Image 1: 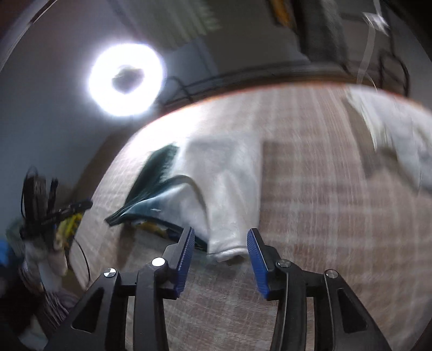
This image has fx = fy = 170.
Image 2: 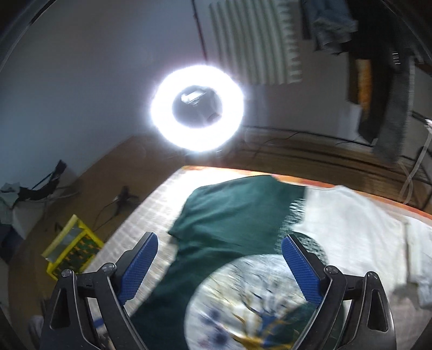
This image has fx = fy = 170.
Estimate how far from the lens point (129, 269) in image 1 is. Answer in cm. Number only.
22.3
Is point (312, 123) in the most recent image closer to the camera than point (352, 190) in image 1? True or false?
False
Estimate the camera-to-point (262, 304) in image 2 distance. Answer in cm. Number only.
22.4
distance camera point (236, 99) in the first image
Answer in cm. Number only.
40.1
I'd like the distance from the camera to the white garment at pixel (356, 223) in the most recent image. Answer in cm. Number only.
28.2
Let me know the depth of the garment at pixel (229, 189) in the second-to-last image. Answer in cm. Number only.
20.7
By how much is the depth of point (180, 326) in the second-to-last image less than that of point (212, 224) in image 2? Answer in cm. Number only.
23.9
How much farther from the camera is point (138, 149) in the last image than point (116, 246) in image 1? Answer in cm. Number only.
146.2
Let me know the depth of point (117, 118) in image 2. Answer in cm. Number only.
188.2
